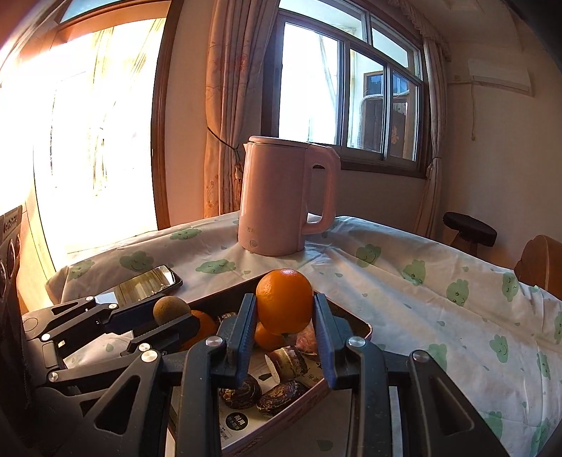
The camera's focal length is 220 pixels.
1. How far is point [342, 166] from where the picture was taken?
approx. 134.7 cm
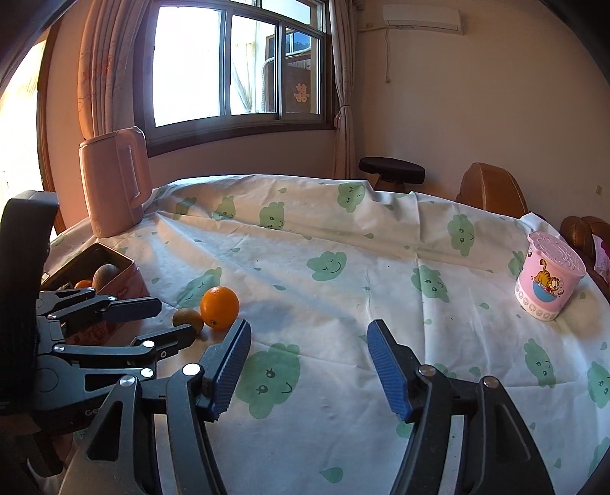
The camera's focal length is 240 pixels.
2. How far is point [178, 117] from where the picture was taken?
approx. 100.3 cm
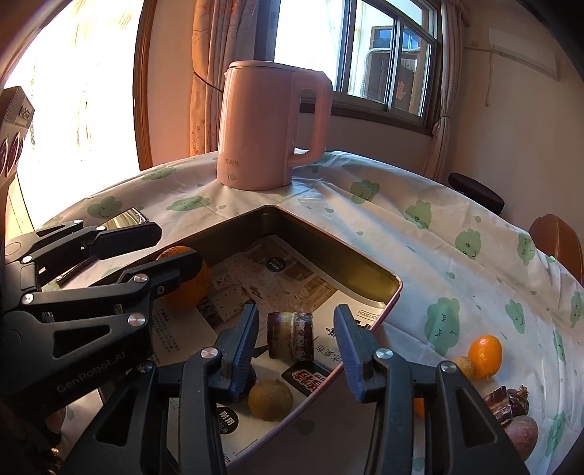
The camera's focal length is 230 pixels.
3. How far is point [375, 255] from where the picture was taken?
approx. 24.4 cm
